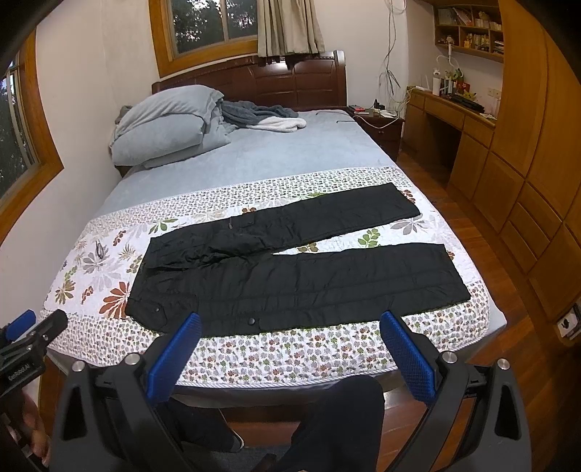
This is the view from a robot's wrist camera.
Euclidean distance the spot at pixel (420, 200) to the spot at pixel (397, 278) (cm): 40.8
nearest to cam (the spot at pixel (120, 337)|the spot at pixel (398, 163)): spot at pixel (120, 337)
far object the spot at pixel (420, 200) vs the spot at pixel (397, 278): spot at pixel (420, 200)
